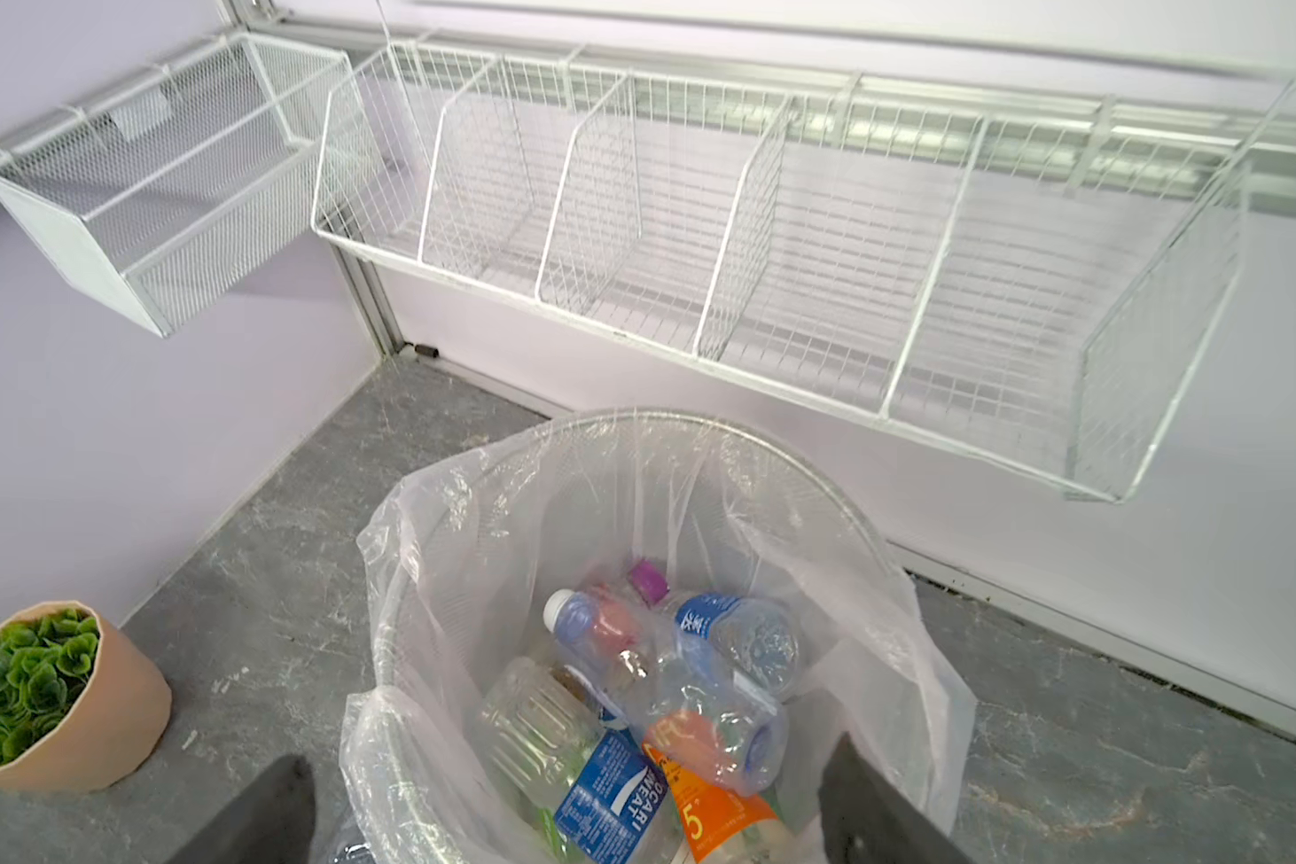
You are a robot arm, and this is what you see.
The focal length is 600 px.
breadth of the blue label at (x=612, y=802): 4.7 cm.
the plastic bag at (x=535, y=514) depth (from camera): 39.2 cm.
